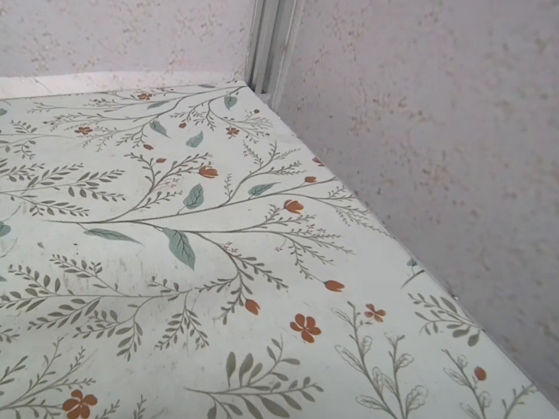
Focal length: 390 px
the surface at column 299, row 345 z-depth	8.7 in
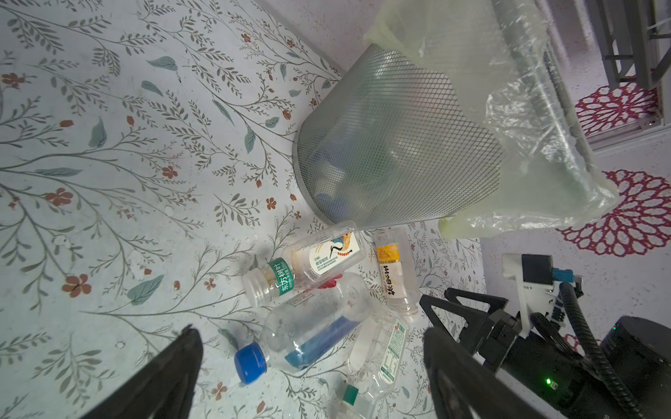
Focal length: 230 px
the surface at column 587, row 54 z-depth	18.1 in
